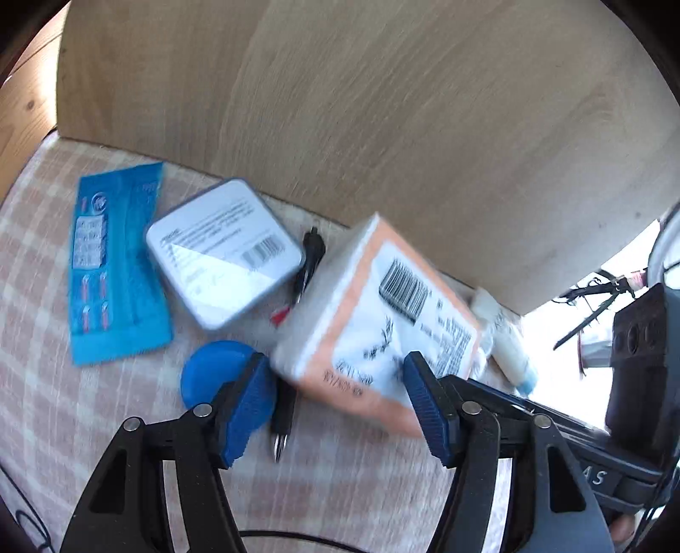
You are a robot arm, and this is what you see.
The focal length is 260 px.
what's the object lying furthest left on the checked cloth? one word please packet
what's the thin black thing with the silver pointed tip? it's a pen.
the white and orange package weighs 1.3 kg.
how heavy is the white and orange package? it weighs 1.3 kg.
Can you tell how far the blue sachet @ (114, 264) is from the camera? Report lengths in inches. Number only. 4.2
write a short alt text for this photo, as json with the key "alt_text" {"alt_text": "a robot gripper reaching over a checked cloth with several small items on it"}
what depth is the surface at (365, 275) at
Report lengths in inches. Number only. 4.1
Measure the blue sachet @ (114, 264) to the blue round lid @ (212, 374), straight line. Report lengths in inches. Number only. 3.3
